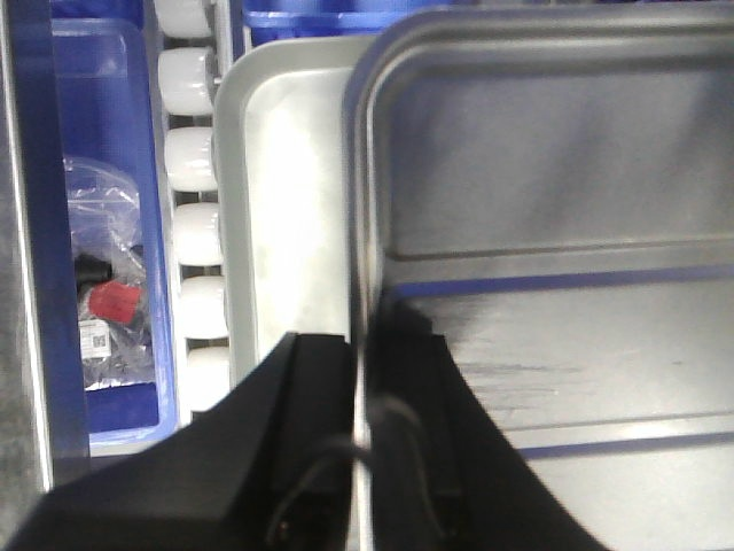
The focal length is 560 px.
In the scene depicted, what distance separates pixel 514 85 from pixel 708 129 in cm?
4.4

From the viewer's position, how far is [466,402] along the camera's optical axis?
9.1 centimetres

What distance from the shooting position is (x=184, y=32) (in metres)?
0.299

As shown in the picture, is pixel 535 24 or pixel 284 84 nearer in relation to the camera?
pixel 535 24

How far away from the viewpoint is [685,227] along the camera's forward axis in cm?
12.8

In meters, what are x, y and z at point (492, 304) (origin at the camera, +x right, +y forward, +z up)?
(0.032, 0.129, -0.012)

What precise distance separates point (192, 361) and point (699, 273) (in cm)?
26.3

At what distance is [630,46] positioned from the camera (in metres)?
0.113

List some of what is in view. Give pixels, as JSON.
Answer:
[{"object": "clear plastic bag", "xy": [109, 229]}]

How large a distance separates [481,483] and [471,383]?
64 mm

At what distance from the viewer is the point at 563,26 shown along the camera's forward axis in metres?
0.109

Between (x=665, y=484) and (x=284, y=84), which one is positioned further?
(x=284, y=84)

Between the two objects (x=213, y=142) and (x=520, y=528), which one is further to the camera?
(x=213, y=142)

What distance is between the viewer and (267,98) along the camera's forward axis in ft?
0.880

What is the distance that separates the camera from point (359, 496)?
0.477 ft

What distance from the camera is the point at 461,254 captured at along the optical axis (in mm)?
124

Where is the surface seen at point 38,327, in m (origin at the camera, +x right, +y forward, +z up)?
(-0.126, 0.229, -0.031)
